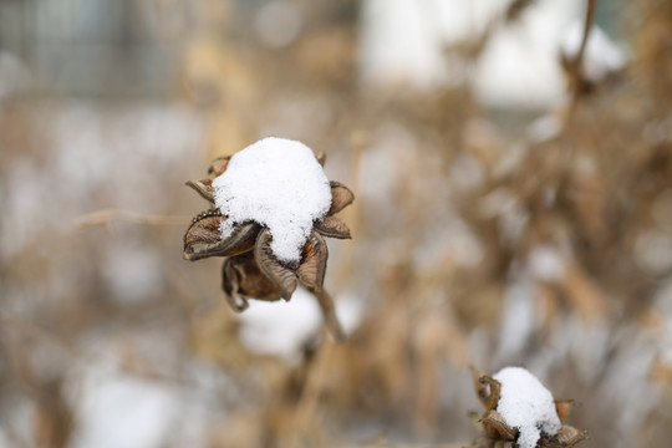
Let's figure out how wide the white snow clump at 274,193 is. Roughly is fine.
Answer: 0.03 meters
Let's figure out how wide the curled dry petal at 213,239 is. Roughly is fine.
Answer: 0.01 meters
How far from the camera would you say the white snow clump at 274,193 is? Roughly is fine.
Answer: 0.20 meters
Need depth of the curled dry petal at 213,239 from the camera. Roughly is fine.
Answer: 0.20 meters
